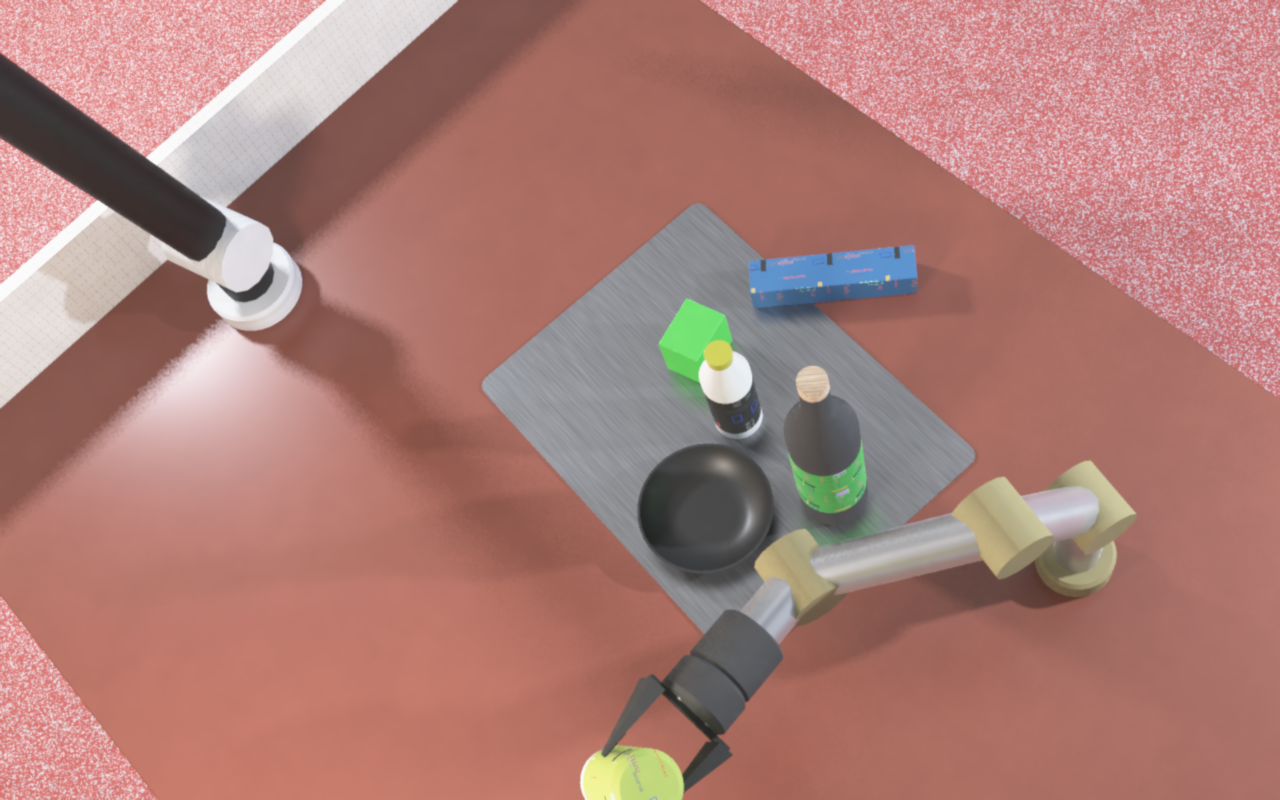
From where this photo was taken, how far away is the bowl at 705,508?
A. 270 centimeters
B. 443 centimeters
C. 727 centimeters
D. 165 centimeters
Answer: D
From where this photo was taken, how far away is the box at 833,276?
A. 170 centimeters
B. 296 centimeters
Answer: A
From where this photo was taken, how far away is the block at 692,338?
A. 167 centimeters
B. 107 centimeters
Answer: A
